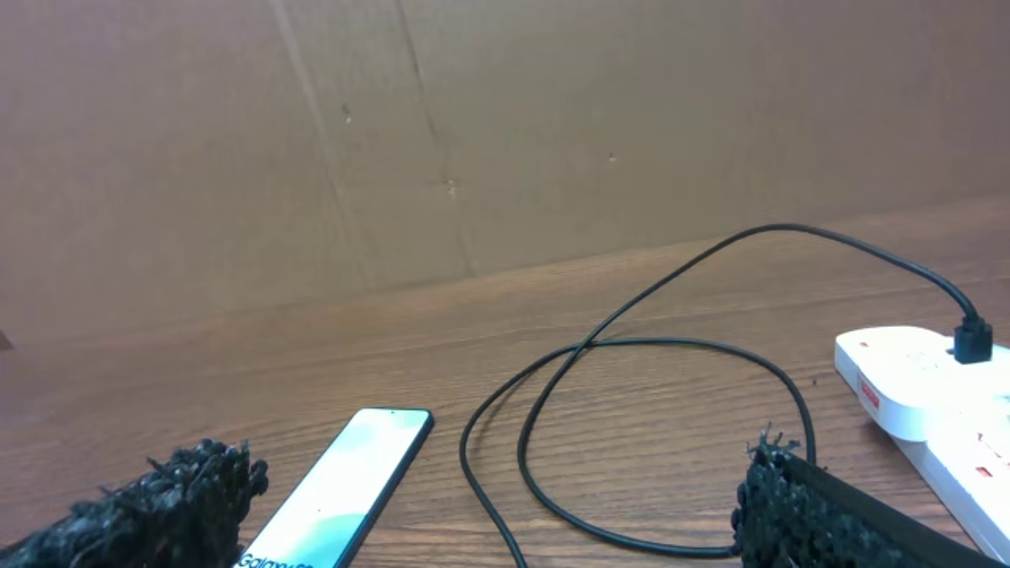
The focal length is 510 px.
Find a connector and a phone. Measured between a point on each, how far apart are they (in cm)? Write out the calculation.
Connector: pixel (972, 333), depth ≈ 25.4 cm
Phone: pixel (313, 534), depth ≈ 32.9 cm
Offset across the image ≈ 38.3 cm
Depth offset = 32.9 − 25.4 = 7.5 cm
Distance = √(offset across the image² + depth offset²) = √(38.3² + 7.5²) = 39.0 cm
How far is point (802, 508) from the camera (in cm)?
7.7
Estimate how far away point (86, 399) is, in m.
0.61
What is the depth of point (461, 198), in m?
0.63
